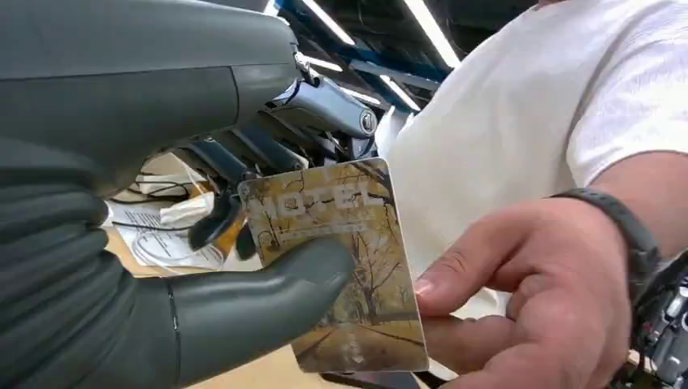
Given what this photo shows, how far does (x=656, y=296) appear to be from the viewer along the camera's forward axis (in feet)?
4.73

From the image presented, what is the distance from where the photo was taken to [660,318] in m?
1.41

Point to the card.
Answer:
(379,275)

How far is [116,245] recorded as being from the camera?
0.45 metres

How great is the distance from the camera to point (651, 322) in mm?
1435

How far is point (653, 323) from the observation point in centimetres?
143.0

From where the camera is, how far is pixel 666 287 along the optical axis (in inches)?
56.03
